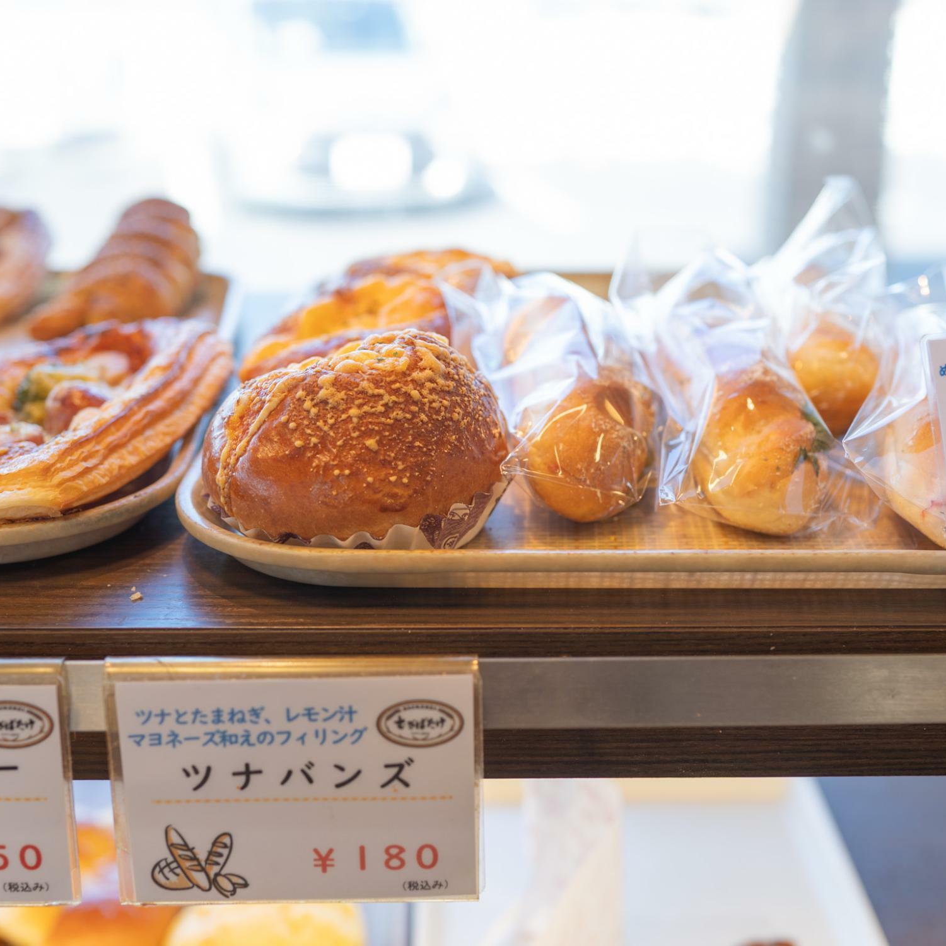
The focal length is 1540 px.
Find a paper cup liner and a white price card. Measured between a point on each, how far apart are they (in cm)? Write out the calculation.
Paper cup liner: pixel (399, 535), depth ≈ 45.3 cm
White price card: pixel (294, 779), depth ≈ 43.6 cm
Difference across the image ≈ 7.5 cm
Depth difference = 45.3 - 43.6 = 1.7 cm
Distance = √(difference across the image² + depth difference²) = √(7.5² + 1.7²) = 7.7 cm
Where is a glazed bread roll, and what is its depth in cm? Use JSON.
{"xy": [356, 439], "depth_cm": 45.0}
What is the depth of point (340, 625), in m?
0.442
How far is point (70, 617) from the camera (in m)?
0.449
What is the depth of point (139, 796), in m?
0.437
